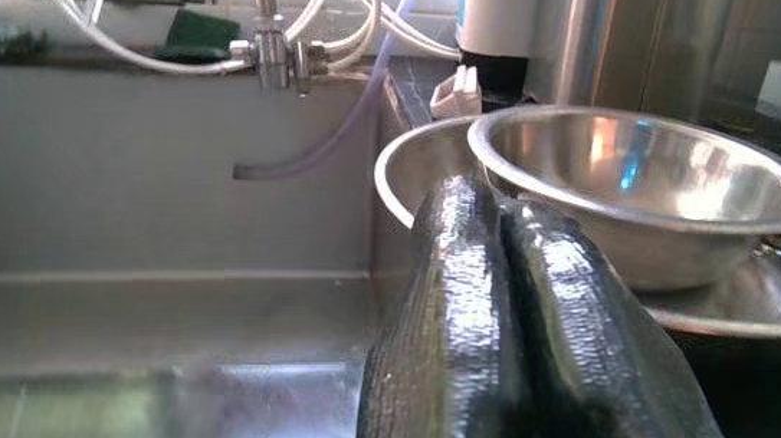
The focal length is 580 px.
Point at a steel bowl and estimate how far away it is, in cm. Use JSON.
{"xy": [675, 198], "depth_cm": 23.3}
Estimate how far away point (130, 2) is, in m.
0.53
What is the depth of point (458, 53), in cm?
53.3
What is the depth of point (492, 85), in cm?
49.2
